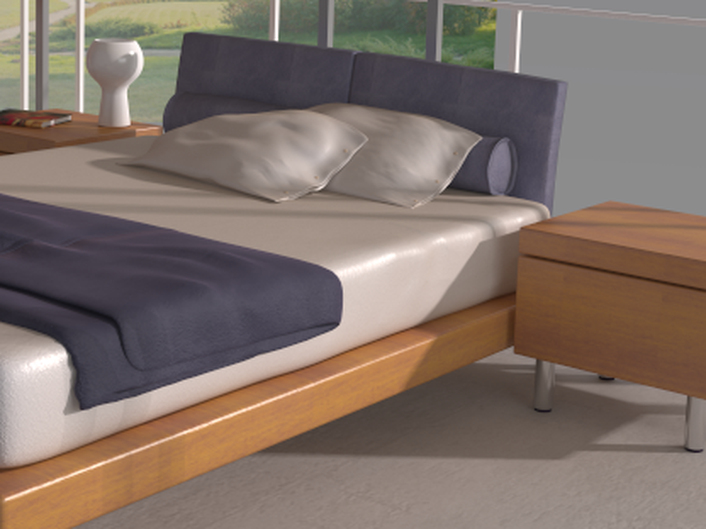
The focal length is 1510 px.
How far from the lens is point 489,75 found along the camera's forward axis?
4.98 metres

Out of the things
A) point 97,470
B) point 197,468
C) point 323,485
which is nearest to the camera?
point 97,470

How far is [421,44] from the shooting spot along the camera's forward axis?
83.7ft

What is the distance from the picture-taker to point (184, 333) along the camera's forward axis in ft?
11.3

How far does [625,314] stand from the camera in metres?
4.25

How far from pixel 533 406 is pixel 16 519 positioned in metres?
1.91

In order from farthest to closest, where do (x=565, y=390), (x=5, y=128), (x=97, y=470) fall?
(x=5, y=128), (x=565, y=390), (x=97, y=470)

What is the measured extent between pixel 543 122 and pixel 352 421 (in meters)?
1.18

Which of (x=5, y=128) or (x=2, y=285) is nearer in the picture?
(x=2, y=285)

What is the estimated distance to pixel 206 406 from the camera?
11.8ft

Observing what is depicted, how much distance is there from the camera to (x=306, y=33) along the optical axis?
25.0 meters

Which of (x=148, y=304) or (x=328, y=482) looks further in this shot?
(x=328, y=482)

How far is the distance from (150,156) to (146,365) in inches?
71.2

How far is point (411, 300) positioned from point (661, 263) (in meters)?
0.70

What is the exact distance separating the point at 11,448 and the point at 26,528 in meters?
0.16

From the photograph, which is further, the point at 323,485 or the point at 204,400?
the point at 323,485

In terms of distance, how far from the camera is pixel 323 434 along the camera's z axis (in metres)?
4.32

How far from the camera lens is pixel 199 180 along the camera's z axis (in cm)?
491

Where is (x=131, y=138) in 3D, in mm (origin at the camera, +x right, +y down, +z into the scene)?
(-836, -479, 5704)

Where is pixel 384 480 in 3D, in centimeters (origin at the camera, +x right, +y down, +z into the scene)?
(8, 56, 400)

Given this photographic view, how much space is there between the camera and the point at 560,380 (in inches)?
191

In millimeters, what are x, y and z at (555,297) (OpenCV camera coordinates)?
(590, 95, 4381)

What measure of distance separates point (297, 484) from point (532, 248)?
1005mm
